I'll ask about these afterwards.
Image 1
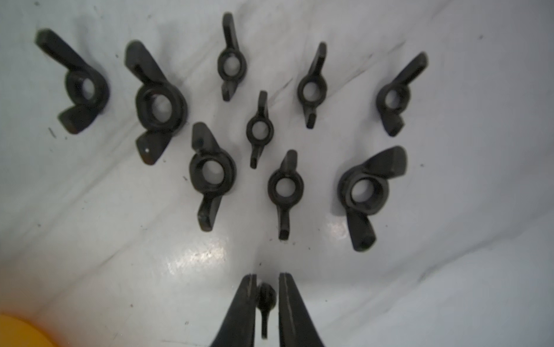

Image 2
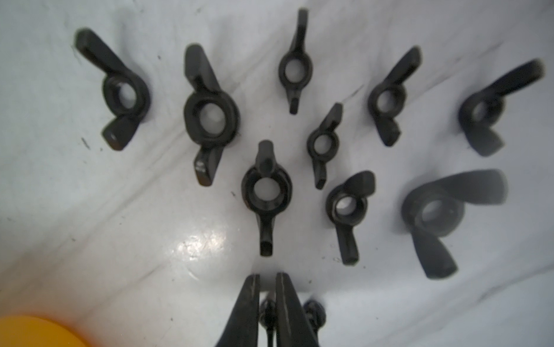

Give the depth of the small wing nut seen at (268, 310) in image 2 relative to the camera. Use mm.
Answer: 98
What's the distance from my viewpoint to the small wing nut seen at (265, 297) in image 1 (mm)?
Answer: 99
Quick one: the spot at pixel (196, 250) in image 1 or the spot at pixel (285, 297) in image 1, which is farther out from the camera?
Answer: spot at pixel (196, 250) in image 1
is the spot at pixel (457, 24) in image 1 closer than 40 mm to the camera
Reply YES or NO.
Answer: NO
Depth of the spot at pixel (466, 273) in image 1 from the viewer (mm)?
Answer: 100
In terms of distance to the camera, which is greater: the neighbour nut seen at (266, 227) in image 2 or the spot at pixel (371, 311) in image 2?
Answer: spot at pixel (371, 311) in image 2
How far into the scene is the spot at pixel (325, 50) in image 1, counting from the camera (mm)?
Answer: 70
